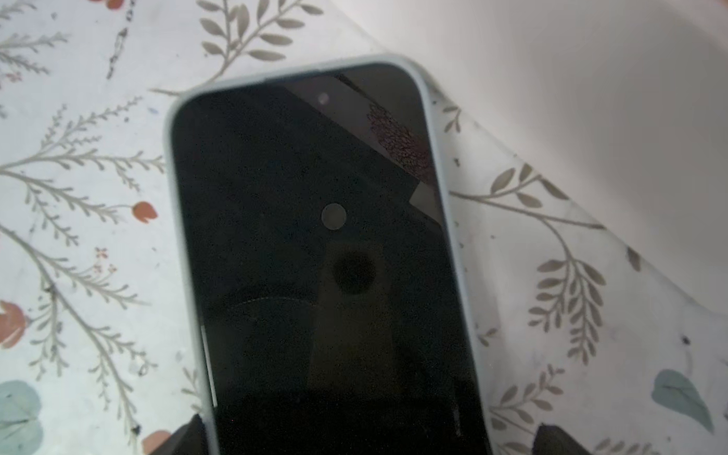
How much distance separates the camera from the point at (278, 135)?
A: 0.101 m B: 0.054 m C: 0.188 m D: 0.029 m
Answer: A
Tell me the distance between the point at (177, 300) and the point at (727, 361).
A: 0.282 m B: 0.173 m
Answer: B
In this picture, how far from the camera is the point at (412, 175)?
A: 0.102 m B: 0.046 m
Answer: A
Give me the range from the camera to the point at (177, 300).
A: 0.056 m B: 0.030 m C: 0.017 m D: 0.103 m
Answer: D
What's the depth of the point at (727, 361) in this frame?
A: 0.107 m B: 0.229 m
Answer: A
